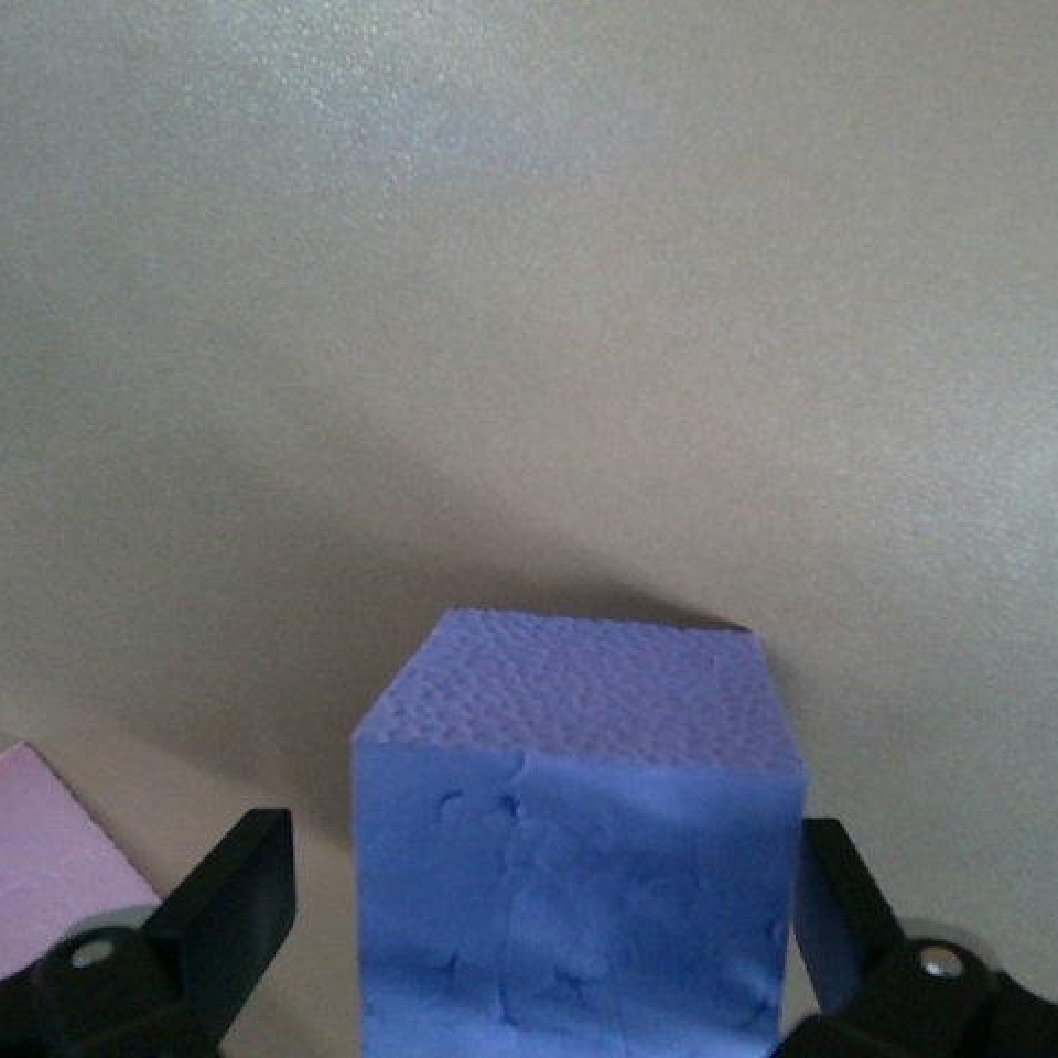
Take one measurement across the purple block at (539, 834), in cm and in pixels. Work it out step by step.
Real span ≈ 5.7 cm
Endpoints: (355, 834), (796, 834)
Span in pixels = 796 − 355 = 441 px
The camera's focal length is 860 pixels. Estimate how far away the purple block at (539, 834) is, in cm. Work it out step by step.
Depth = focal length × real span / span in pixels = 860 × 5.7 / 441 = 11.1 cm
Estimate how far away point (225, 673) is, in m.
0.172
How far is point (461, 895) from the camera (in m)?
0.112
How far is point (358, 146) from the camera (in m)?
0.148
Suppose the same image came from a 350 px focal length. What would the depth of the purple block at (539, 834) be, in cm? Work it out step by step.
Depth = focal length × real span / span in pixels = 350 × 5.7 / 441 = 4.5 cm
